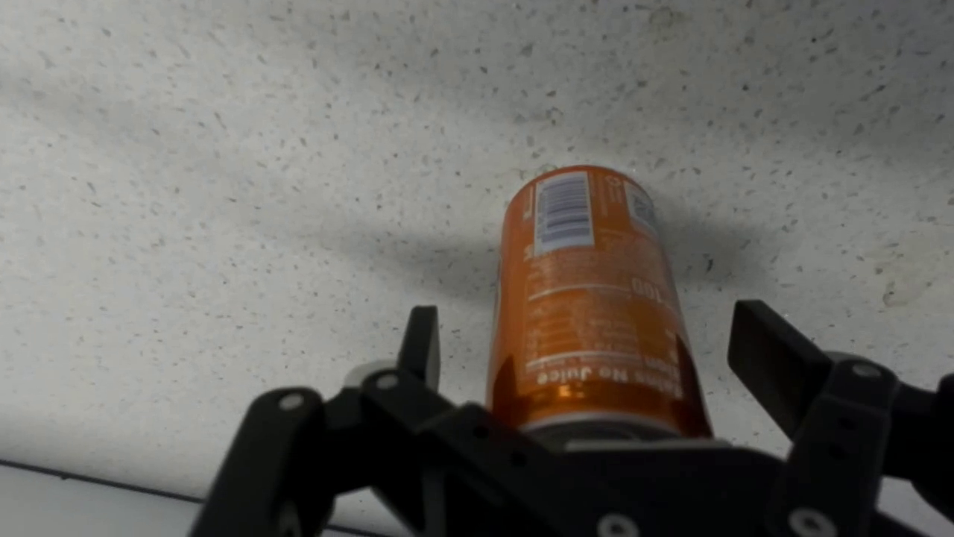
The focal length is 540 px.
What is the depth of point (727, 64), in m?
0.17
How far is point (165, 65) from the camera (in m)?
0.18
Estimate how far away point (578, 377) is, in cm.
12.7
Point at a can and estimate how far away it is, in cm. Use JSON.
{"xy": [591, 379], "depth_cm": 12.6}
